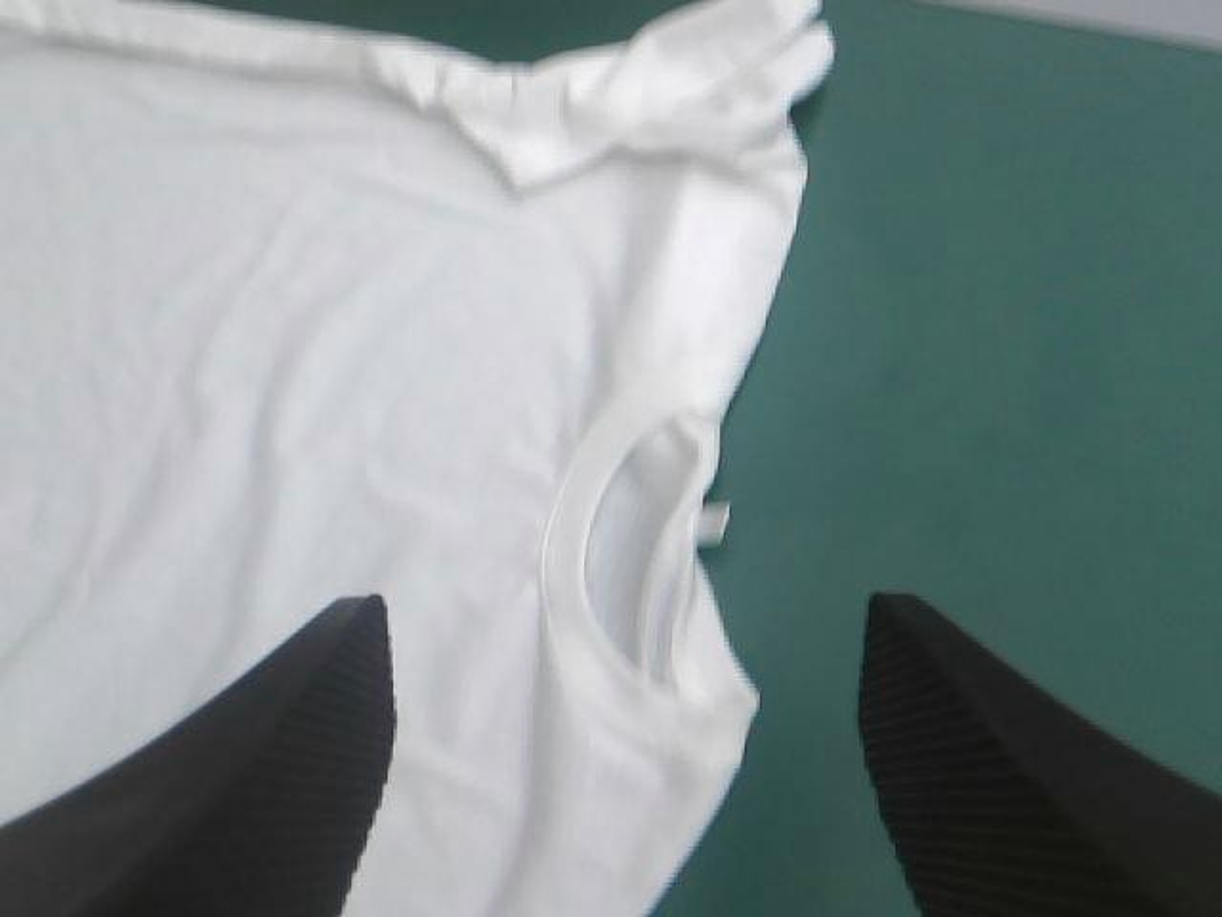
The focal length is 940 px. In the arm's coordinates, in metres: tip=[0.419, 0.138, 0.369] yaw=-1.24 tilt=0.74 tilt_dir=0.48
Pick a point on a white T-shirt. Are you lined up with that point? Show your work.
White T-shirt: pixel (375, 314)
Where the gripper would land if lowered vertically: (700, 739)
Offset right in the picture: about -0.156 m
Offset up in the picture: about 0.196 m
Picture right, in the arm's axes = (cos(yaw), sin(yaw)) = (cos(-1.24), sin(-1.24)) = (0.325, -0.946)
Picture up, in the arm's axes = (-sin(yaw), cos(yaw)) = (0.946, 0.325)
Move = offset right * picture right + offset up * picture up = -0.156 * (0.325, -0.946) + 0.196 * (0.946, 0.325) = (0.135, 0.211) m
New position = tip + move = (0.419, 0.138) + (0.135, 0.211) = (0.554, 0.349) m
Length of the move = sqrt(0.135^2 + 0.211^2) = 0.250 m
Lined up (within 0.02 m)? 0.250 >= 0.02, so no
